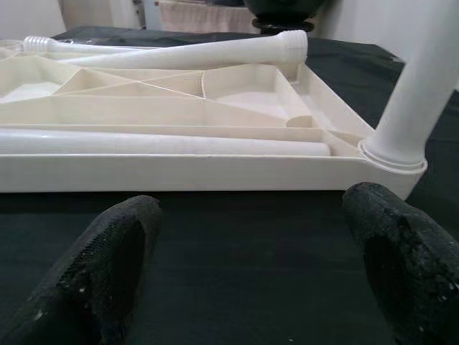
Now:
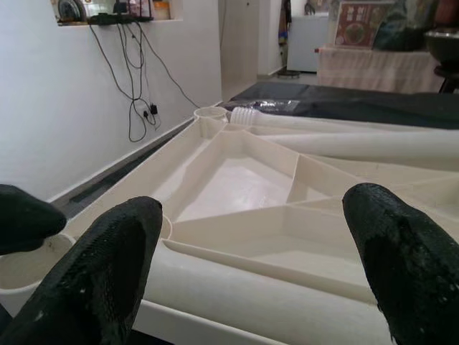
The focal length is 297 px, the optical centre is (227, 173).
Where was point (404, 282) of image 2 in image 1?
on the gripper
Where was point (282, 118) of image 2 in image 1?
[78, 45]
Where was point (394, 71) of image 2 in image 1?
[227, 24]
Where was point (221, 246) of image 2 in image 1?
out of view
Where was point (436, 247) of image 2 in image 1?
on the gripper
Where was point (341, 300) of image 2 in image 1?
[63, 132]
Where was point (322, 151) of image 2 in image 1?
[107, 67]
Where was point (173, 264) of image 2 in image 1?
out of view
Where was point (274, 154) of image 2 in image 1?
[64, 72]
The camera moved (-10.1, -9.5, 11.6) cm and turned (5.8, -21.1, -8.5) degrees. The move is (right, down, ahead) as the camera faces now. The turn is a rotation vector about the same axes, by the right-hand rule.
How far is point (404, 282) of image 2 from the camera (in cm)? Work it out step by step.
In image 1: it moves with the camera, so can't triangulate
Depth ≈ 6.8 cm
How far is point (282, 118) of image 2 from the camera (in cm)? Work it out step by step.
In image 1: (78, 45)
Lens distortion: small
Without the rotation = (78, 45) rotated by (-5.8, 21.1, 8.5) degrees = (216, 79)
Shift in x = 216 - 282 = -66 px
Pixels from centre = 216 - 227 = -11 px
Depth = (focal length · move right - pixels from centre · move ahead) / shift = (297 · (-10.1) - (-11) · 11.6) / (-66) = (-2999.7 - (-127.6)) / (-66) = -2872.1 / (-66) = 43.5 cm
